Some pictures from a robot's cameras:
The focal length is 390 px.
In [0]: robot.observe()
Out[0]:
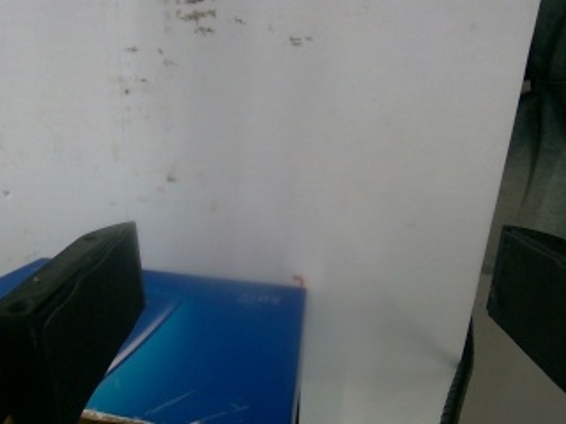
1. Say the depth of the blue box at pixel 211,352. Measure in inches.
About 9.2 inches
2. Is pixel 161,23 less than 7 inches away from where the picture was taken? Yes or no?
No
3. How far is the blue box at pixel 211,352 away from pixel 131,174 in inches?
About 6.5 inches
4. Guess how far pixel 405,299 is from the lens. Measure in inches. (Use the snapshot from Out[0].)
About 12.7 inches
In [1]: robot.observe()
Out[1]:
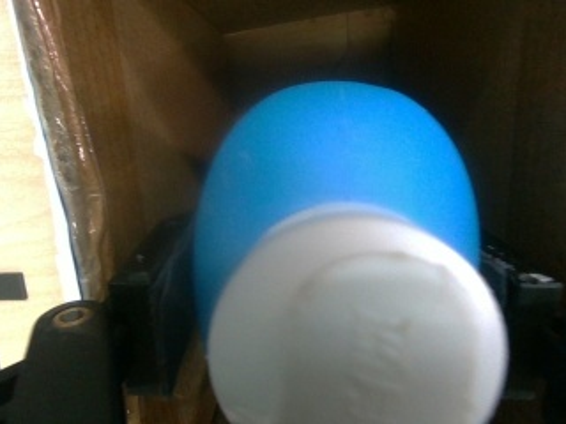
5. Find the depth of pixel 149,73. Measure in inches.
About 4.1 inches
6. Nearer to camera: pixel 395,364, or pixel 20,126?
Pixel 395,364
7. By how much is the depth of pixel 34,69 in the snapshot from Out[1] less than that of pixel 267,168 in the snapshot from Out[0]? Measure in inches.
9.5 inches
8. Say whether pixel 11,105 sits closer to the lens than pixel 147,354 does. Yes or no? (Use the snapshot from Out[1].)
No
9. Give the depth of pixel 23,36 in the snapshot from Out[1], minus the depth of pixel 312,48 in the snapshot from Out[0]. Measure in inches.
-8.6 inches
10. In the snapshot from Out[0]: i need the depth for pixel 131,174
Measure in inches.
About 12.5 inches
